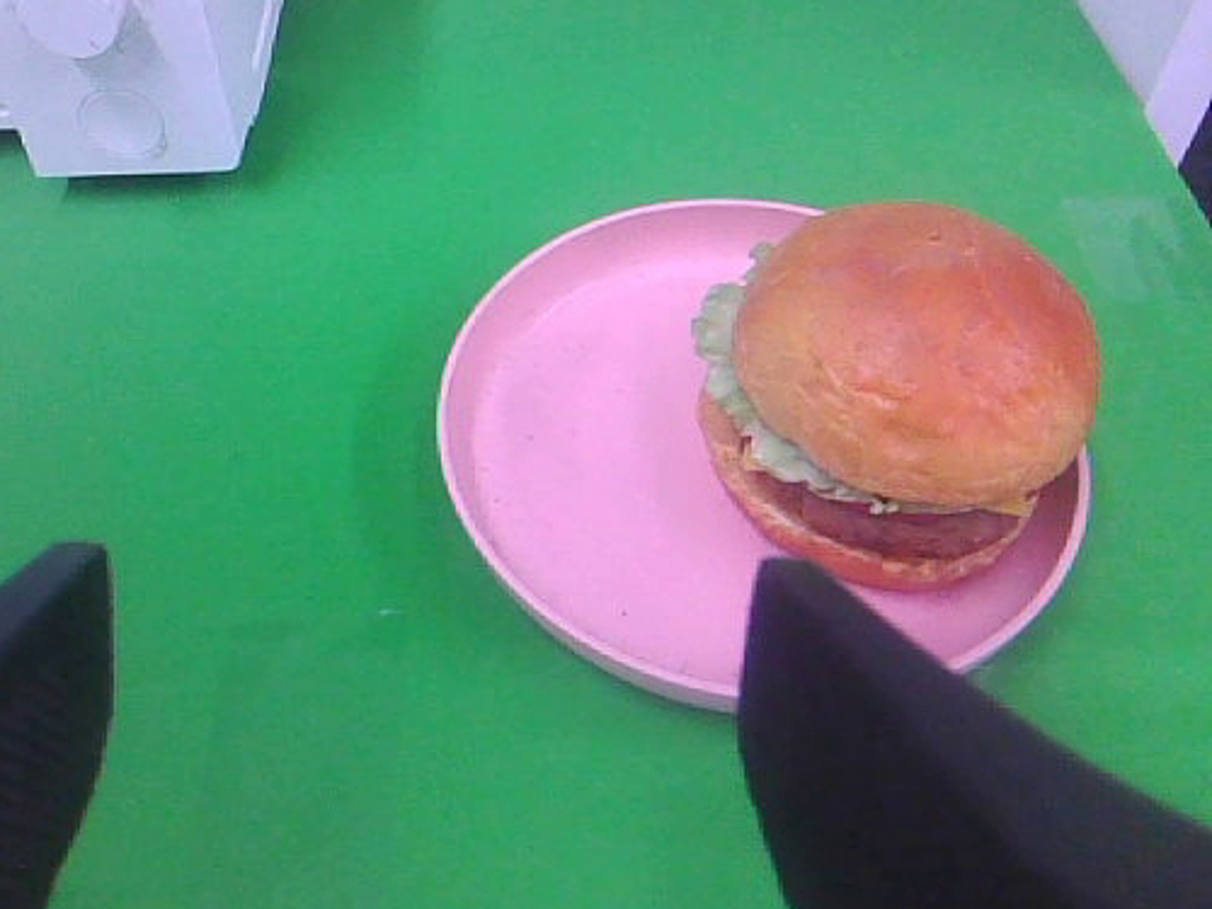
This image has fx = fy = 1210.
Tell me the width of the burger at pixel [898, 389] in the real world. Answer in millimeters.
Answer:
116 millimeters.
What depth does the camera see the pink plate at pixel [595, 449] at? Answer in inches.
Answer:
17.0 inches.
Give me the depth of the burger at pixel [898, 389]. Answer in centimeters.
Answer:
33.5 centimeters.
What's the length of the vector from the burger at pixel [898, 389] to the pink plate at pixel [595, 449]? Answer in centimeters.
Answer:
12.2 centimeters.
